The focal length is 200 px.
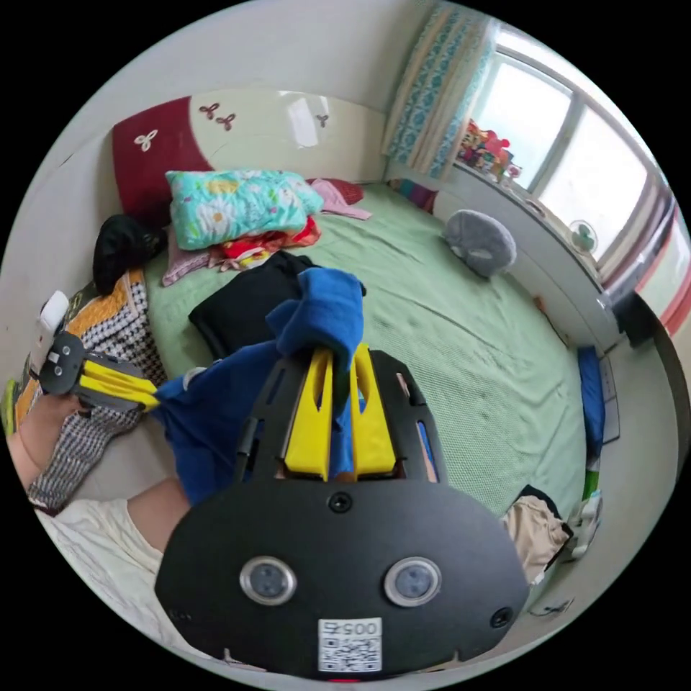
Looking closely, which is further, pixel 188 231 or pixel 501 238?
pixel 501 238

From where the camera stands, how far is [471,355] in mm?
569

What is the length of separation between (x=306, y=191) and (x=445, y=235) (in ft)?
2.59

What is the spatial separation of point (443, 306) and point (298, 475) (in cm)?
72.7

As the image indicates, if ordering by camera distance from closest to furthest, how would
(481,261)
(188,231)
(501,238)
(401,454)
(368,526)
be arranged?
(368,526), (401,454), (188,231), (501,238), (481,261)

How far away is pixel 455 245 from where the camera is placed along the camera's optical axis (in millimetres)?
923

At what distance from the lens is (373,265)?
69.4 cm

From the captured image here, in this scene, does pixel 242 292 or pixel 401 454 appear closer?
pixel 401 454

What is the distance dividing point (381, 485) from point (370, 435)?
0.02 meters

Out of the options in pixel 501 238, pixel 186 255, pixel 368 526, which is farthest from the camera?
pixel 501 238

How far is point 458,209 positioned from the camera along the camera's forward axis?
41.86 inches

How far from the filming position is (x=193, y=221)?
0.38 metres

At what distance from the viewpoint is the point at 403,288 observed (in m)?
0.66

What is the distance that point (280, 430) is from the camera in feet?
0.22

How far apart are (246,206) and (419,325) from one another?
25.33 inches

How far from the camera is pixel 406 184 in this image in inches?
47.02

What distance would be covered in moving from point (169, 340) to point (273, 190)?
22.29 inches

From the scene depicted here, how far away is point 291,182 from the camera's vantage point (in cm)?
60.2

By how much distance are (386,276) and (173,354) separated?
698mm

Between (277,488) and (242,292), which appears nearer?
(277,488)

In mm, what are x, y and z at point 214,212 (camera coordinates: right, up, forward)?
(-375, 380, 412)

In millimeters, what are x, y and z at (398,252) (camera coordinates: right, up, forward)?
(217, 411, 788)

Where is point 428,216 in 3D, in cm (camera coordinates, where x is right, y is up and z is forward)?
(57.1, 93.1, 117.3)
